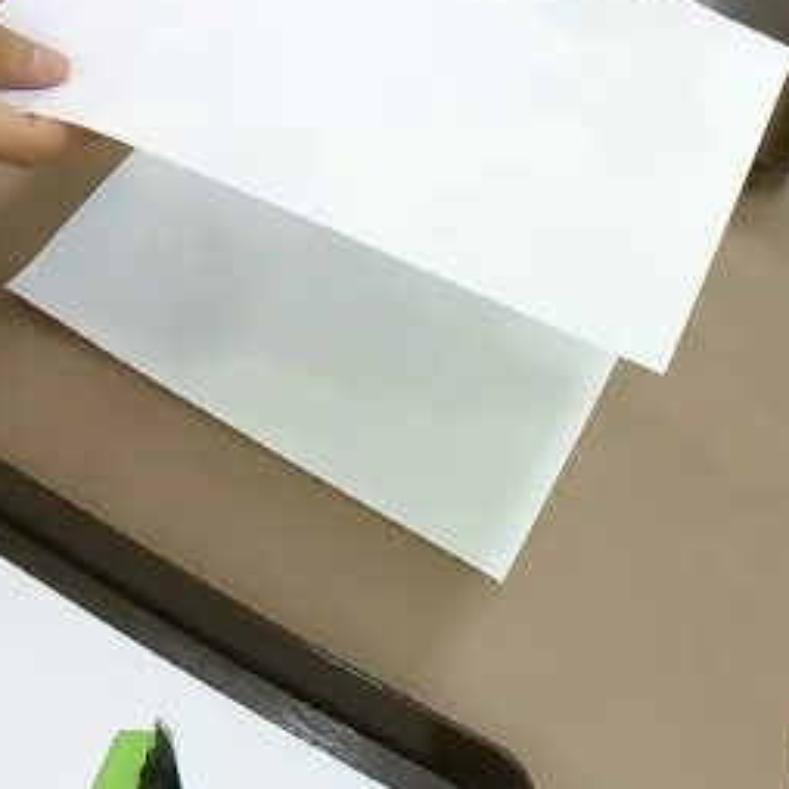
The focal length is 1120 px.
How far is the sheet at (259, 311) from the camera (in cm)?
60.6
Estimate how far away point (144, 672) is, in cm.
48.2
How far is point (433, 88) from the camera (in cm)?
46.5
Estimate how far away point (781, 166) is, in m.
0.705
